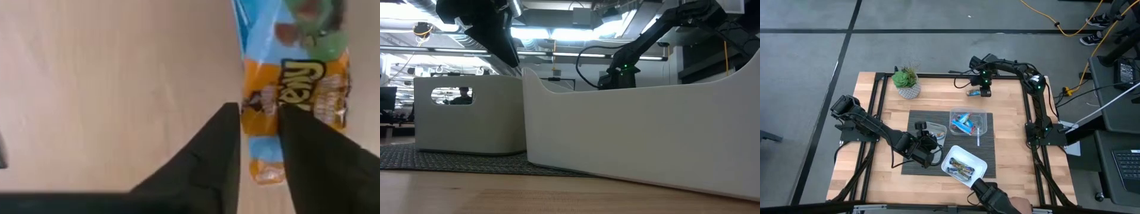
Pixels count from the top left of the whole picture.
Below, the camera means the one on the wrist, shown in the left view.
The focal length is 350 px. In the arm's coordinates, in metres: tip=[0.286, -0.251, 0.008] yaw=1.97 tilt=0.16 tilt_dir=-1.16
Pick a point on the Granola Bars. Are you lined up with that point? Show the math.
Granola Bars: pixel (292, 2)
Going straight down, the gripper lands at: (256, 124)
Offset right in the image: about 0.008 m
Offset up in the image: about 0.040 m
Image right, in the arm's axes = (cos(yaw), sin(yaw)) = (cos(1.97), sin(1.97)) = (-0.389, 0.921)
Image up, in the arm's axes = (-sin(yaw), cos(yaw)) = (-0.921, -0.389)
Move = offset right * image right + offset up * image up = 0.008 * (-0.389, 0.921) + 0.040 * (-0.921, -0.389) = (-0.040, -0.008) m
New position = tip + move = (0.286, -0.251) + (-0.040, -0.008) = (0.246, -0.259) m
Length of the move = sqrt((-0.040)^2 + (-0.008)^2) = 0.041 m
Lined up (within 0.02 m)? 0.041 >= 0.02, so no
